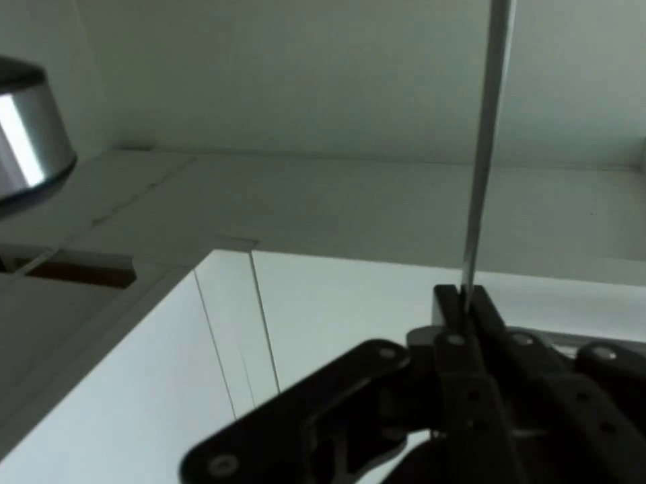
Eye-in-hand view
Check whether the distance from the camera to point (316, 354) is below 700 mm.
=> Yes.
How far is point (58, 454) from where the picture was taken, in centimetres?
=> 30.1 cm.
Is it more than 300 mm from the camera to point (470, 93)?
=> Yes.
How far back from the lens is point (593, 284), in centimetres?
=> 32.4 cm.
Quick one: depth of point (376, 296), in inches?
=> 15.6 in.
